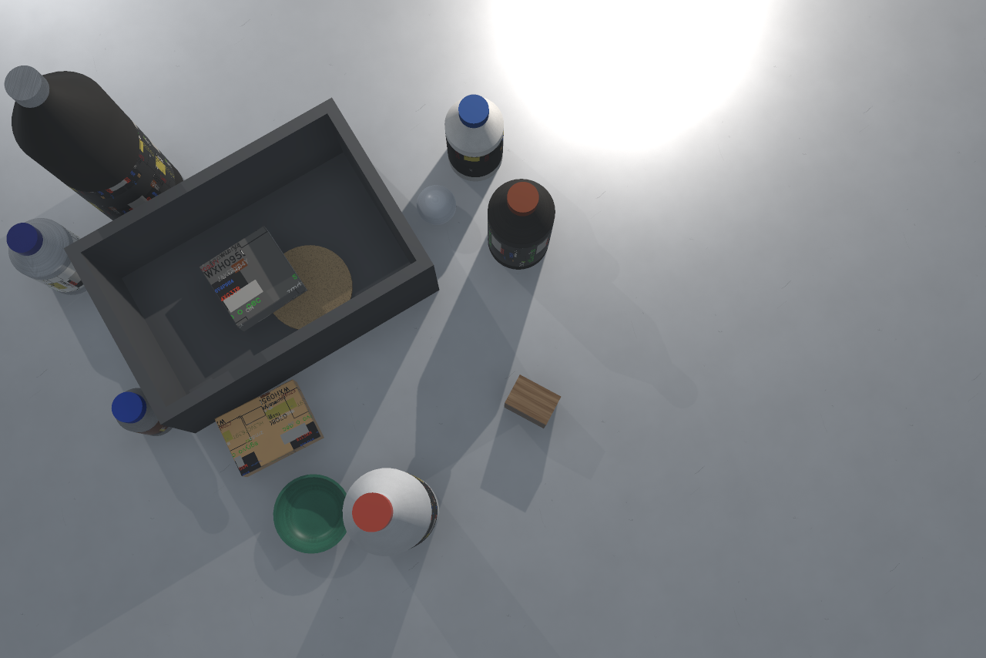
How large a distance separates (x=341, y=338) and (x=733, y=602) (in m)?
0.488

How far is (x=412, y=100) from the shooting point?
118.4 centimetres

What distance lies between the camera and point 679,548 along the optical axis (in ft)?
3.621

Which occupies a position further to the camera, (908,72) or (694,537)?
(908,72)

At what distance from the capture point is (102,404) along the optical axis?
112.6 centimetres

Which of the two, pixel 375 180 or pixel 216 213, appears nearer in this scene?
pixel 375 180

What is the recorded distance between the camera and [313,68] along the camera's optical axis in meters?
1.190

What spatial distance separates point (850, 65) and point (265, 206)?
672mm

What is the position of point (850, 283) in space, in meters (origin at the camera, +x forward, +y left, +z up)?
(1.151, -0.388, 0.050)

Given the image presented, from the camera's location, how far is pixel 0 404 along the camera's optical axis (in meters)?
1.126

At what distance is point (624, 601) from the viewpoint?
1094 millimetres

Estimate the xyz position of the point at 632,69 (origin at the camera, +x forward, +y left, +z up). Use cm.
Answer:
(119.1, -15.6, 29.1)

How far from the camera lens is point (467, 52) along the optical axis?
119.4 centimetres

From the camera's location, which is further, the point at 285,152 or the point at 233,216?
the point at 233,216

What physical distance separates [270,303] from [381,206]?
16.0cm

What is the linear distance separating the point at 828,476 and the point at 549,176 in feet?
1.437

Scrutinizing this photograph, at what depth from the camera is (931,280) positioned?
1152mm

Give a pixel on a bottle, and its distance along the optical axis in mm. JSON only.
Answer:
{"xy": [520, 223], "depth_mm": 1022}
